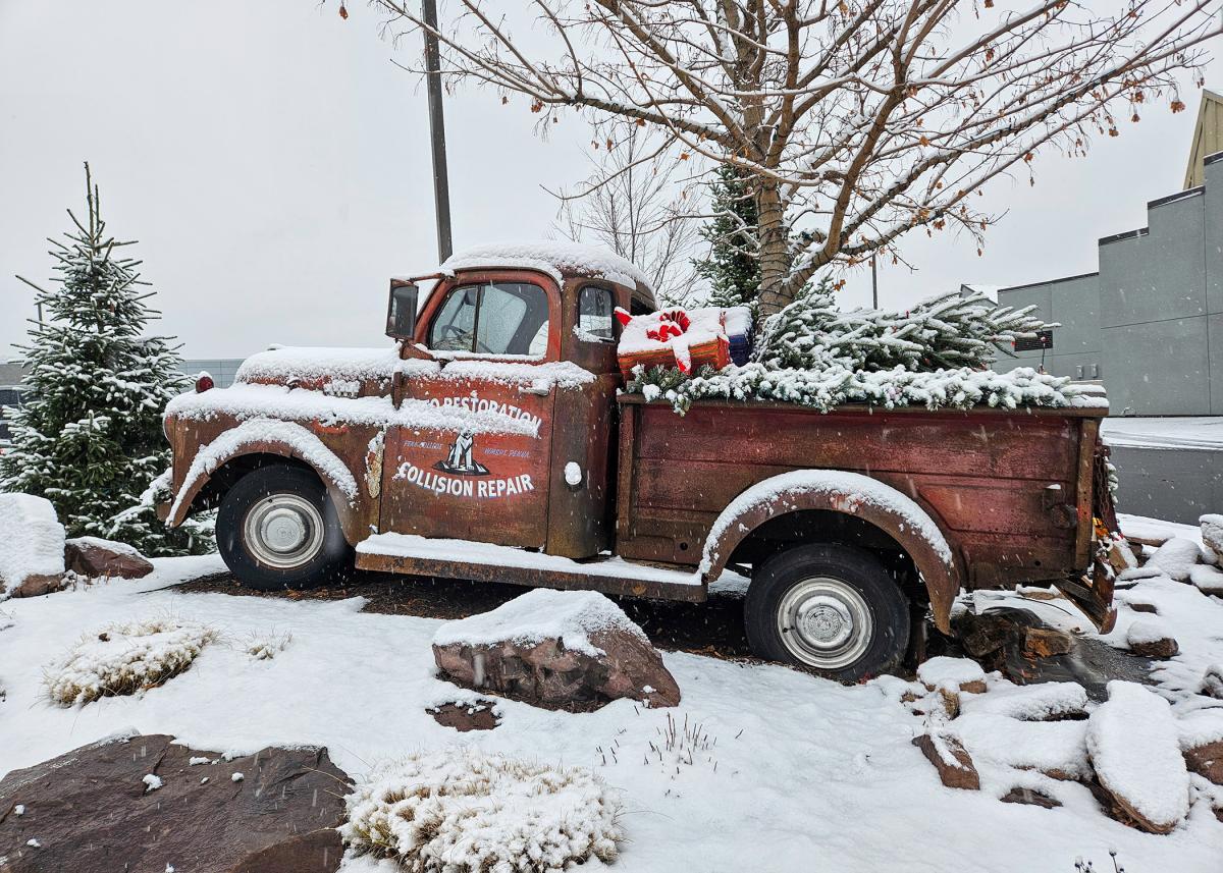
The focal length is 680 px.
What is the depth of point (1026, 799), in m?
2.529
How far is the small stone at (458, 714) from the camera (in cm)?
303.5
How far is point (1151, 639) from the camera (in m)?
4.160
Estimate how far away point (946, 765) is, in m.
2.611
